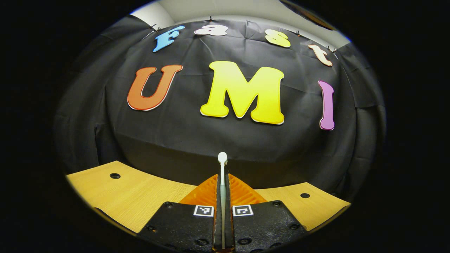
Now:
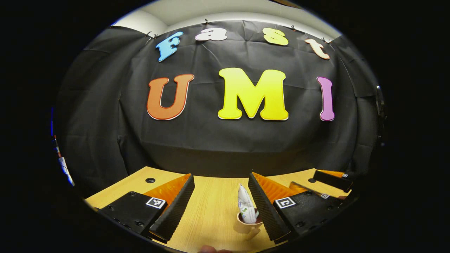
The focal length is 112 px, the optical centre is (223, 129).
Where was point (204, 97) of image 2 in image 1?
[189, 89]
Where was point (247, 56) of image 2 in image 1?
[244, 52]
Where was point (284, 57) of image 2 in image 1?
[284, 58]
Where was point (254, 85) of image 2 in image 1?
[247, 81]
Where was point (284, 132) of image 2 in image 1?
[277, 138]
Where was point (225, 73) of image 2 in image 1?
[216, 66]
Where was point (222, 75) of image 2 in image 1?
[213, 67]
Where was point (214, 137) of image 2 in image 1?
[191, 136]
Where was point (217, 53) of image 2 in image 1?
[212, 47]
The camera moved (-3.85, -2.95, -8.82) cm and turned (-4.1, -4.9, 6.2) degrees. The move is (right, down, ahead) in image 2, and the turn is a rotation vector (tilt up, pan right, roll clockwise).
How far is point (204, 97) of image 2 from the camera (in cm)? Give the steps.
In image 1: (189, 89)
Lens distortion: too large to triangulate
Depth by eye ≈ 50.0 cm
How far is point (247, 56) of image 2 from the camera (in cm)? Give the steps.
In image 1: (244, 52)
Lens distortion: too large to triangulate
Depth by eye ≈ 48.9 cm
